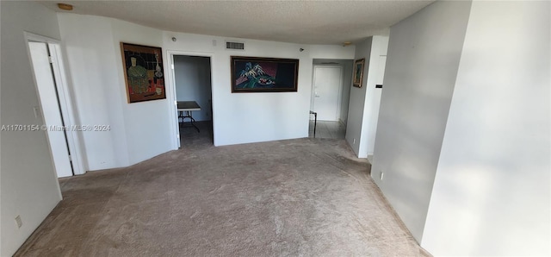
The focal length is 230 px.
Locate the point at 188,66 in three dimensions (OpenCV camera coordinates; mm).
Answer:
(-2519, -1775, 6676)

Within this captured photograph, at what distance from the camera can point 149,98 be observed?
3936mm

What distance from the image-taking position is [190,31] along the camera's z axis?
4043 millimetres

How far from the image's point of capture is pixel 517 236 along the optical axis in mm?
1562

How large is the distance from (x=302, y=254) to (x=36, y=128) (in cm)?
292

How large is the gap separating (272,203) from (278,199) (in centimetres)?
12

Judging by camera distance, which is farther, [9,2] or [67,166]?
[67,166]

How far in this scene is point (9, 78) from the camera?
6.65 feet

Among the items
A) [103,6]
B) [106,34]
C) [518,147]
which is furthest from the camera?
[106,34]

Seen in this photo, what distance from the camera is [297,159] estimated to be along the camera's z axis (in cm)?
425

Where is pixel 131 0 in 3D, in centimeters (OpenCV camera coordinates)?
(-146, -130, 235)

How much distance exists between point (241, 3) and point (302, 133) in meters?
3.82

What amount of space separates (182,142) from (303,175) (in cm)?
291

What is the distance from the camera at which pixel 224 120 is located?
4895 mm

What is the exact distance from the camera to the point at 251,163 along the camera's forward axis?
4.02 m

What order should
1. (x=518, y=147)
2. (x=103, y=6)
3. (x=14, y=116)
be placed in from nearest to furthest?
(x=518, y=147) < (x=14, y=116) < (x=103, y=6)

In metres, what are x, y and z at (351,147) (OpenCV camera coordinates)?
(1.64, 0.42, 4.97)

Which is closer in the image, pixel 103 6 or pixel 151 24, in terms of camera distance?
pixel 103 6

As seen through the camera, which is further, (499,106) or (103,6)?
(103,6)

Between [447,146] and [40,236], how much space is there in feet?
12.1

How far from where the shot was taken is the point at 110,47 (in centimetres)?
325

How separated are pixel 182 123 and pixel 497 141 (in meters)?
6.63

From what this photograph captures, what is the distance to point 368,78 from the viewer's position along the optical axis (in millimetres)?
4129
